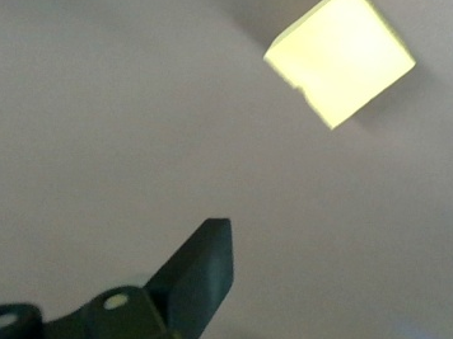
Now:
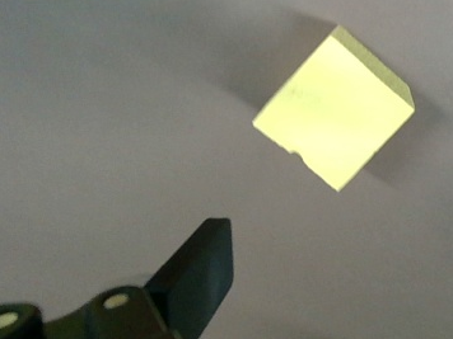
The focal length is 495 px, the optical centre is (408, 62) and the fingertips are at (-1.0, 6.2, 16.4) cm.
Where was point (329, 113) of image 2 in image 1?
[337, 56]
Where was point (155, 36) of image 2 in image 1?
out of view
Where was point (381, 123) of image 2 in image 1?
[382, 73]
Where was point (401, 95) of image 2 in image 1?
[405, 50]
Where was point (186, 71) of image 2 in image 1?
out of view
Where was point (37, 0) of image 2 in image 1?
out of view
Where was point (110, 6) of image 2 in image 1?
out of view
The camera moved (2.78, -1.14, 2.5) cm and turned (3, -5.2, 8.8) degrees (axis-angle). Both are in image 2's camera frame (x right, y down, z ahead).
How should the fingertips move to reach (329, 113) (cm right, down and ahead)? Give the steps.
Same point in image 1: (337, 56)
Lens distortion: small
Corrected for the turn = (337, 56) rotated by (-3, 5.2, -8.8) degrees = (384, 89)
Disparity in x = 384 − 329 = 55 px
Pixels from centre = 384 − 408 = -24 px
Depth = (focal length × move right − pixels from centre × move ahead) ÷ disparity = (495 × 2.78 − (-24) × 2.5) ÷ 55 = (1376.1 − (-60)) ÷ 55 = 1436.1 ÷ 55 = 26.1 cm
Right of the camera = (x − centre x) × depth ÷ focal length = (329 − 408) × 26.1 ÷ 495 = -4.2 cm
Down from the camera = (y − centre y) × depth ÷ focal length = (113 − 62) × 26.1 ÷ 495 = 2.7 cm
From the fingertips = (right, down, depth) − fingertips = (-4.2, 2.7, 26.1) − (-1.0, 6.2, 16.4) = (-3.2, -3.5, 9.7) cm
Between the fingers? no
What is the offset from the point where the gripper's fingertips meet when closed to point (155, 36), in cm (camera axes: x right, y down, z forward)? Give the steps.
Same point in image 1: out of view, so can't triangulate
Depth ≈ 30.2 cm
Right of the camera ≈ -15.6 cm
Down from the camera ≈ -1.6 cm
From the fingertips = (right, down, depth) − fingertips = (-15.6, -1.6, 30.2) − (-1.0, 6.2, 16.4) = (-14.6, -7.8, 13.8) cm
Between the fingers? no
